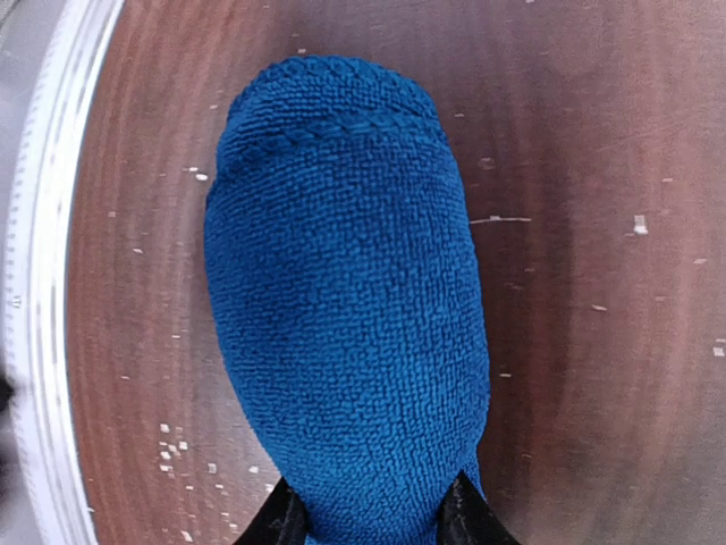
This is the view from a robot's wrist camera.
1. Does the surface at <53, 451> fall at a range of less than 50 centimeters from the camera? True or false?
true
